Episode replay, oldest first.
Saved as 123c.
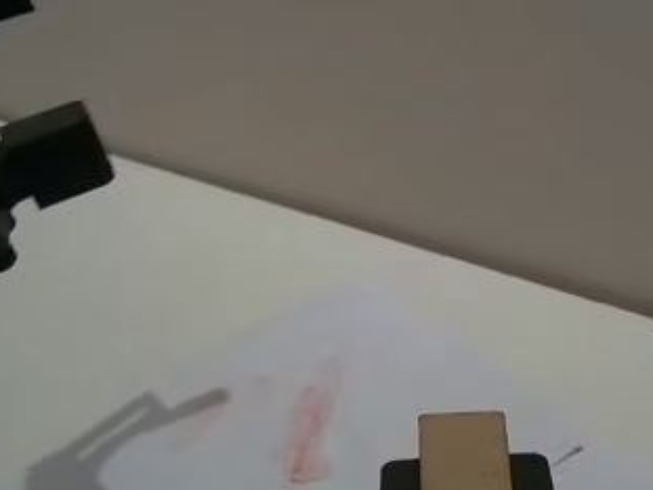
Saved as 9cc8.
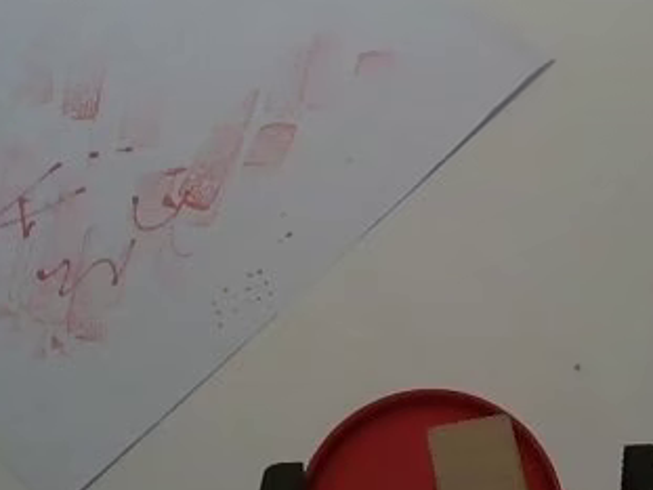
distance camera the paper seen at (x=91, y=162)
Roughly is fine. approx. 29 centimetres
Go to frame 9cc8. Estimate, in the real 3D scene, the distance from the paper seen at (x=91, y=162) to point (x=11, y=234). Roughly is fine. approx. 3 centimetres
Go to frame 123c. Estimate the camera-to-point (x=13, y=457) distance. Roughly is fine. approx. 38 centimetres
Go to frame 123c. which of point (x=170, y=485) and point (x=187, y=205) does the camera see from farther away point (x=187, y=205)
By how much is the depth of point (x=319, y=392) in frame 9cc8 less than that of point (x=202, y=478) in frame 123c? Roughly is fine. 12 centimetres
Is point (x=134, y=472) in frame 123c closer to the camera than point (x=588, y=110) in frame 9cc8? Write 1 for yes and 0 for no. 0
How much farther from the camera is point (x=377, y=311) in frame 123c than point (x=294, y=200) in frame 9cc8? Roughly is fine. 15 centimetres
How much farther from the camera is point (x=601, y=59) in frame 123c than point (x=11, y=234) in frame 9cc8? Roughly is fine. 5 centimetres
